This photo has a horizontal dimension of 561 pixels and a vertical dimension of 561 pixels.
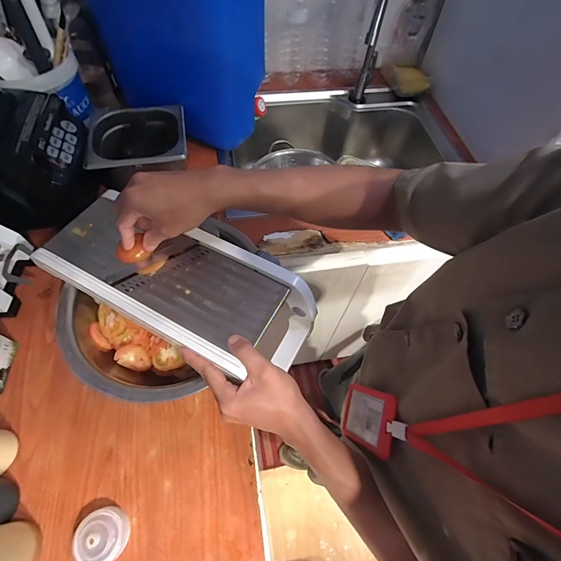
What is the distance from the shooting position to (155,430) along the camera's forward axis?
441 mm

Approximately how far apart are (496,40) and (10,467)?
3.562 feet

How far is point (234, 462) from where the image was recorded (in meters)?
0.424

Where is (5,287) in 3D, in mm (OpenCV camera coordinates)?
(-426, 10, 496)

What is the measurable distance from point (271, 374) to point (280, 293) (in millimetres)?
102

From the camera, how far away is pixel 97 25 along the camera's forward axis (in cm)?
65.4

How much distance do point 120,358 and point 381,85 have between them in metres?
0.936

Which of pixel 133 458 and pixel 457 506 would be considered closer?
pixel 457 506

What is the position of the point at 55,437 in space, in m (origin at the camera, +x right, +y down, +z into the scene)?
(-0.305, 0.213, 0.433)

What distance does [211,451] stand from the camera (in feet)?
1.407

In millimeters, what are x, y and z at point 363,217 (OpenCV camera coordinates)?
(101, -77, 390)

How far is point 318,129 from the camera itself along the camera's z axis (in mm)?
931

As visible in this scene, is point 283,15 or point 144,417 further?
point 283,15

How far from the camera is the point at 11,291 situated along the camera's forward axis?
1.673 feet

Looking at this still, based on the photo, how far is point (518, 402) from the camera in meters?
0.216

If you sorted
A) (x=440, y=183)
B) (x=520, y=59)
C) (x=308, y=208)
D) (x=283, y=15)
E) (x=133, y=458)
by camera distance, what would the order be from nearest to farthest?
(x=440, y=183) < (x=308, y=208) < (x=133, y=458) < (x=520, y=59) < (x=283, y=15)

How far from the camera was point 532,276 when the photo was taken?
22.3 cm

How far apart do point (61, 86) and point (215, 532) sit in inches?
29.45

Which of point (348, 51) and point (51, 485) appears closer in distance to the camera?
point (51, 485)

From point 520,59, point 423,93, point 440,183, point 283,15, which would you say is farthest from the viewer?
point 423,93

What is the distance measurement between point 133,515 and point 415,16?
1.200 m

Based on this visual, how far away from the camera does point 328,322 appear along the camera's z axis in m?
0.975

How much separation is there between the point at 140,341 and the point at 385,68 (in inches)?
37.56
